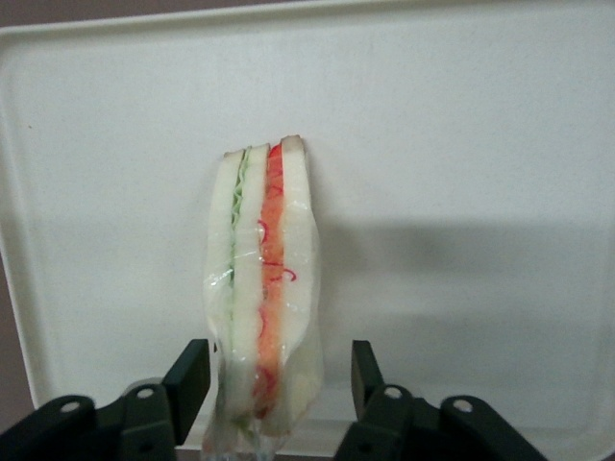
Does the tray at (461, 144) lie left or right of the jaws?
right
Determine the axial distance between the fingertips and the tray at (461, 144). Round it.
5 cm
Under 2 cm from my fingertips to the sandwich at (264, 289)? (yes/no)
no
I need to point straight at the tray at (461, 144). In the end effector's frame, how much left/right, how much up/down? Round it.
9 cm to the right, 9 cm up
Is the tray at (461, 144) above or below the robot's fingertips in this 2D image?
above
